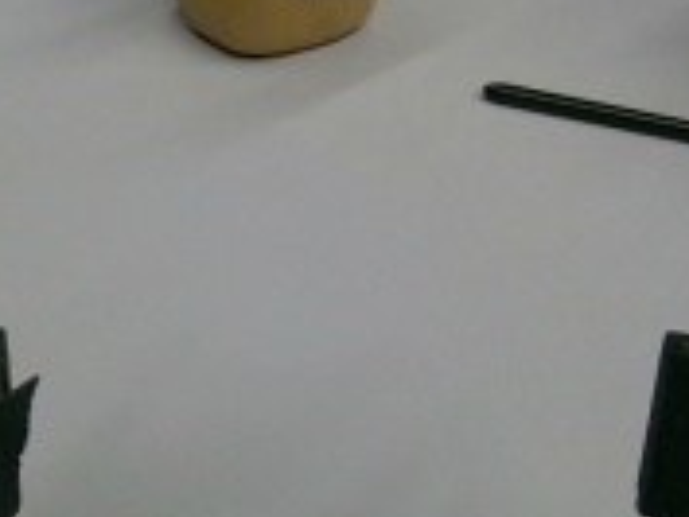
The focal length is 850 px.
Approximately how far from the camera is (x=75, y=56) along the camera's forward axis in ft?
1.05

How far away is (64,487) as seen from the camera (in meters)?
0.19

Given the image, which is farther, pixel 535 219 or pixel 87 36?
pixel 87 36

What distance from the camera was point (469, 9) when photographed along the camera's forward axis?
391mm

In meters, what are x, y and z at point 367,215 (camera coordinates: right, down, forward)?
(0.007, -0.014, 0.280)

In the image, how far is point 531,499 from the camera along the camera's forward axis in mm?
211

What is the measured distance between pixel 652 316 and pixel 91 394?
0.17 m

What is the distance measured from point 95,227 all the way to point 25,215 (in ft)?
0.07

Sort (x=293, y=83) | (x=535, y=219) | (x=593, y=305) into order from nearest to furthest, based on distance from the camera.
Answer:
(x=593, y=305) < (x=535, y=219) < (x=293, y=83)

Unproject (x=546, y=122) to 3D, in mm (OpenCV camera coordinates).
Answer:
(75, -51, 335)

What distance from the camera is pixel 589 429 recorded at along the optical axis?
230mm

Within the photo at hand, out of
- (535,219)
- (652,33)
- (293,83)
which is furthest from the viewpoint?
(652,33)

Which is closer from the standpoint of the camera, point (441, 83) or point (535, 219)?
point (535, 219)

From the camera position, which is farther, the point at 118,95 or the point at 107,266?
the point at 118,95

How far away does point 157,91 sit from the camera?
1.024 ft

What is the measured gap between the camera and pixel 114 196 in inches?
10.55

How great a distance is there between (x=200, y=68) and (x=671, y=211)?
0.18 meters

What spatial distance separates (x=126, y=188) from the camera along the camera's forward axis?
27.1 centimetres

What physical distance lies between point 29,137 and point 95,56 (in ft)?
0.18

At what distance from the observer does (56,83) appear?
307 millimetres

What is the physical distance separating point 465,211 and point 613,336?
0.06 m

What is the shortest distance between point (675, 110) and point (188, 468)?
25.2 cm

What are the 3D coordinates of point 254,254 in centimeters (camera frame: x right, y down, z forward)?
(-2.8, -0.1, 25.9)
